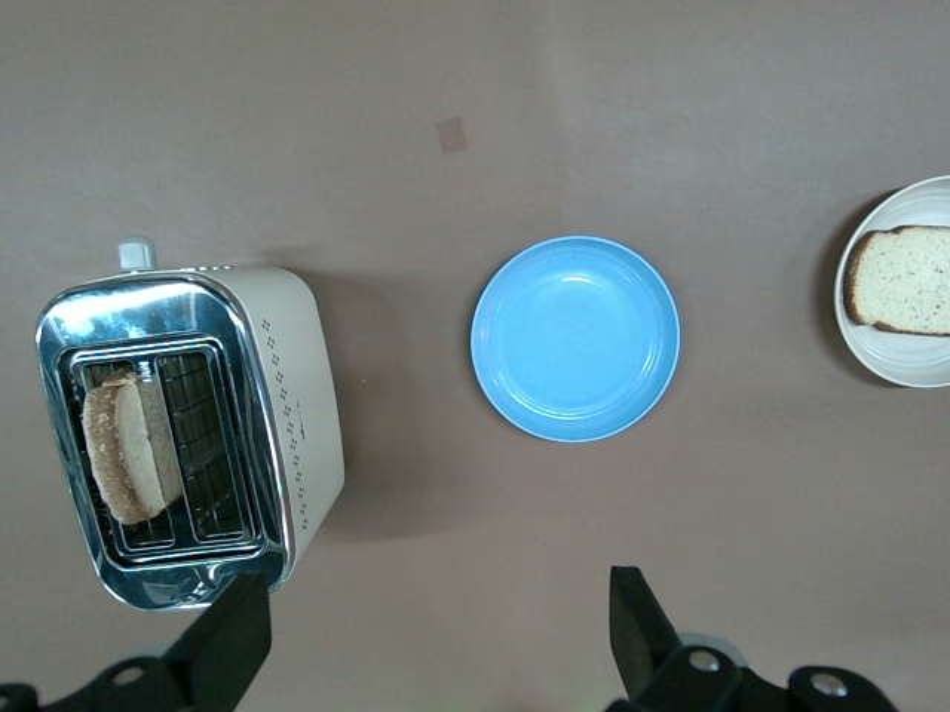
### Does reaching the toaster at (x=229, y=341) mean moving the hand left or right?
That's left.

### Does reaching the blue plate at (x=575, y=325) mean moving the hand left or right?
That's right.

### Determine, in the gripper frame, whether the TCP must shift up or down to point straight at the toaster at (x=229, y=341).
To aim directly at the toaster at (x=229, y=341), the end effector must shift, in its own frame, up.

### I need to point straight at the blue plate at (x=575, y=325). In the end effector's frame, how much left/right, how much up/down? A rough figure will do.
It's 0.10 m to the right and 0.06 m up in the gripper's frame.

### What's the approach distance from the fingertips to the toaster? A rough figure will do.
0.23 m.

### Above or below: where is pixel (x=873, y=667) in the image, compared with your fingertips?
Pixel (x=873, y=667) appears below the fingertips in the image.

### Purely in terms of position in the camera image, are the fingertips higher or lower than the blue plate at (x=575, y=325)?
The fingertips are lower in the camera image.

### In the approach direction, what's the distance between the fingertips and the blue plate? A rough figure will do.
0.40 m in the pointing direction.

